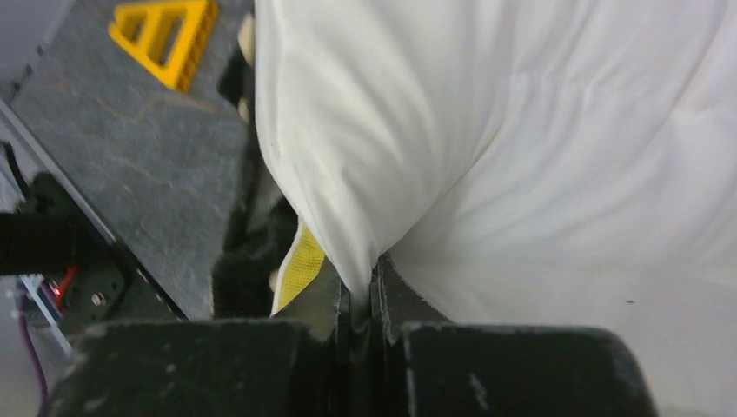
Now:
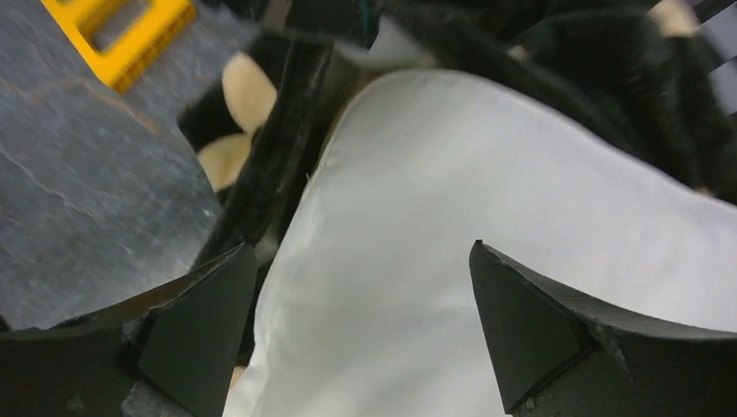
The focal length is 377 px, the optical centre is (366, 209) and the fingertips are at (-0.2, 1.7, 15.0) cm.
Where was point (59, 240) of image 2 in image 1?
[173, 215]
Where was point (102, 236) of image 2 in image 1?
[198, 203]
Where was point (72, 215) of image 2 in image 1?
[177, 194]
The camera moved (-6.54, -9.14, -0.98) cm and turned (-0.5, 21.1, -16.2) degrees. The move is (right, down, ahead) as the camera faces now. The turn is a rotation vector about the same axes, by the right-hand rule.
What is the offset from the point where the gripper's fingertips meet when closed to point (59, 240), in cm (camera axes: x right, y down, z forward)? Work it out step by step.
Match in image 1: (173, 215)
Lens distortion: small
Corrected for the turn = (173, 215) rotated by (0.5, -21.1, 16.2) degrees = (-44, 117)
Shift in y = 117 - 240 = -123 px
Pixels from centre = 117 - 209 = -92 px
Depth = (focal length × move down - pixels from centre × move ahead) / shift = (377 × (-9.14) - (-92) × (-0.98)) / (-123) = (-3445.78 - 90.16) / (-123) = -3535.94 / (-123) = 28.7 cm
Right of the camera ≈ -23.7 cm
Down from the camera ≈ 2.4 cm
Offset = (right, down, depth) - fingertips = (-23.7, 2.4, 28.7) - (-0.2, 1.7, 15.0) = (-23.5, 0.7, 13.7) cm
Between the fingers? no
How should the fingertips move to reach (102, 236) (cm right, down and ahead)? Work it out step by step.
Match in image 1: (198, 203)
Lens distortion: small
Corrected for the turn = (198, 203) rotated by (0.5, -21.1, 16.2) degrees = (2, 114)
Shift in y = 114 - 236 = -122 px
Pixels from centre = 114 - 209 = -95 px
Depth = (focal length × move down - pixels from centre × move ahead) / shift = (377 × (-9.14) - (-95) × (-0.98)) / (-122) = (-3445.78 - 93.1) / (-122) = -3538.88 / (-122) = 29.0 cm
Right of the camera ≈ -20.5 cm
Down from the camera ≈ 2.1 cm
Offset = (right, down, depth) - fingertips = (-20.5, 2.1, 29.0) - (-0.2, 1.7, 15.0) = (-20.3, 0.4, 14.0) cm
Between the fingers? no
